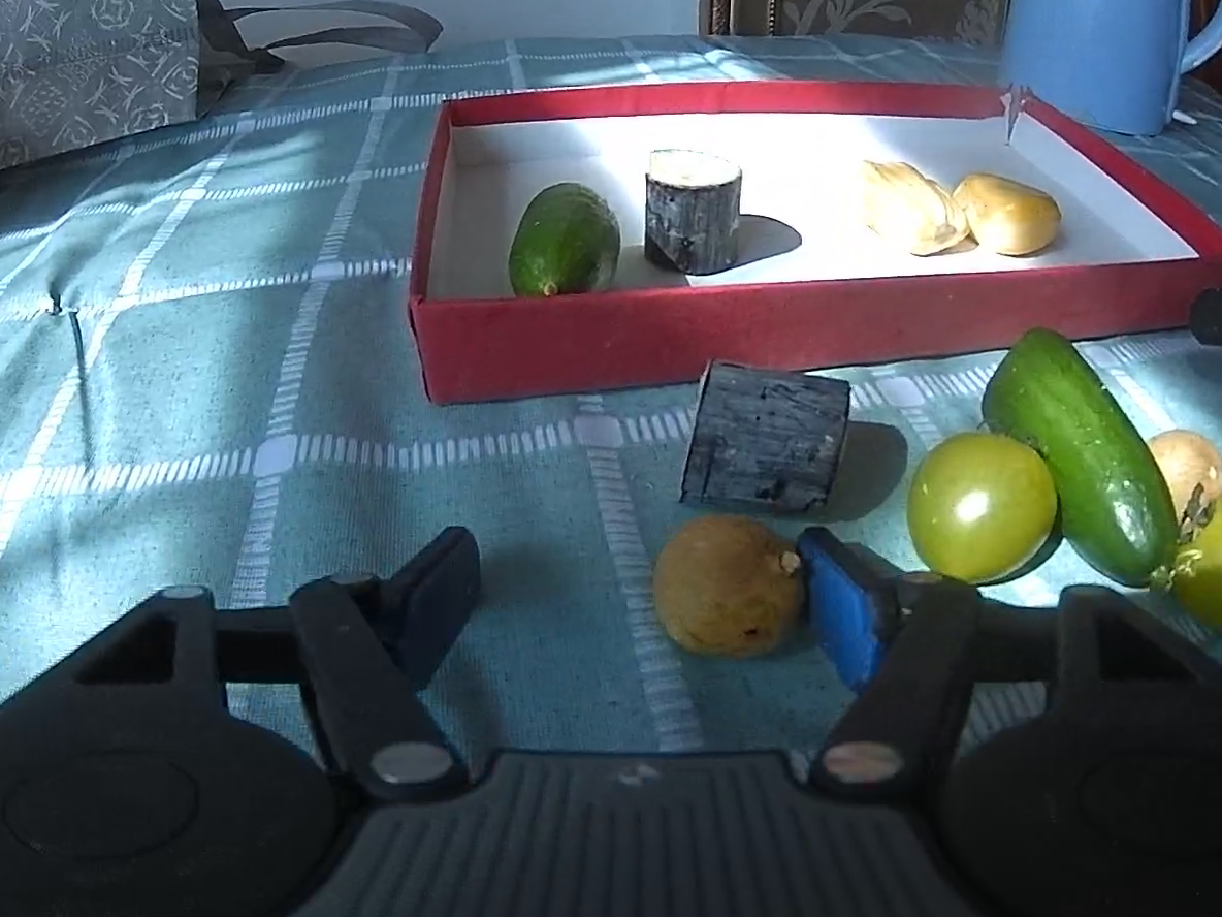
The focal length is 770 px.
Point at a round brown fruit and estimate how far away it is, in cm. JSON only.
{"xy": [731, 586], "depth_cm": 13.8}
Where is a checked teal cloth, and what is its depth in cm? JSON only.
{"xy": [199, 372], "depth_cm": 21.9}
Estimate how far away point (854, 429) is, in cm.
20.8
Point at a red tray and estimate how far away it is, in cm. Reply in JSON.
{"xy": [829, 346], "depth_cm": 22.1}
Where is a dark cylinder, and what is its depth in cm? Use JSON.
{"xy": [767, 436], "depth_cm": 16.3}
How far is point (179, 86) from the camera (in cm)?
40.8
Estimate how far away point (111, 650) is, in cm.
7.1
